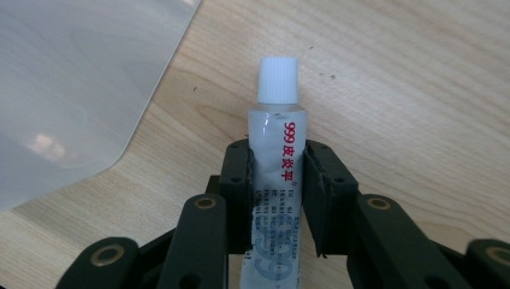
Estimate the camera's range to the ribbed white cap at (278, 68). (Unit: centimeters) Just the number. 8.7
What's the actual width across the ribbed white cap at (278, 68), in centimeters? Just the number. 1.3
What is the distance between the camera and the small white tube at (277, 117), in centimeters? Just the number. 8.4
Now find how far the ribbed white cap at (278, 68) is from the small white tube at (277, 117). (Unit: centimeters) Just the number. 1.7
